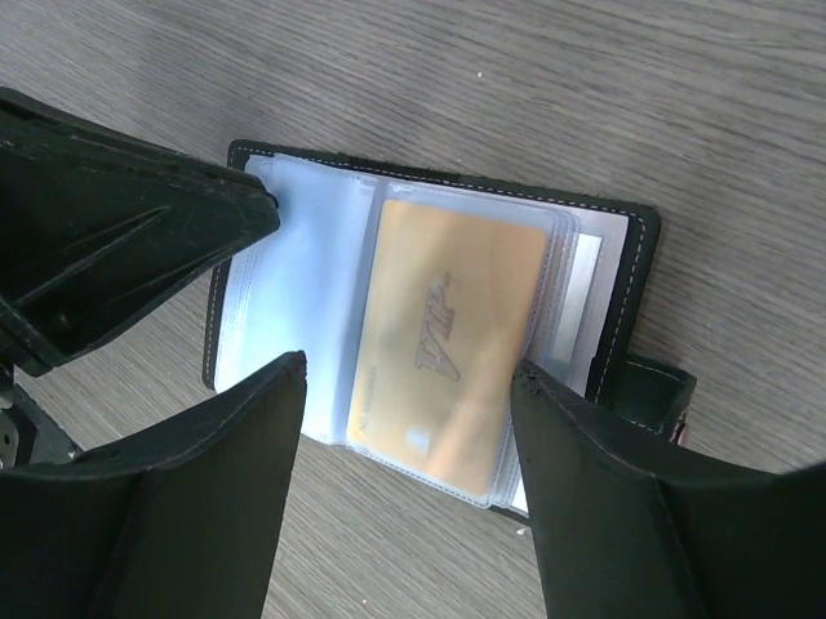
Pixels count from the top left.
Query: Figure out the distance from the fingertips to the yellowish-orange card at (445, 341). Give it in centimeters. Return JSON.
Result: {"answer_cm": 1.6}
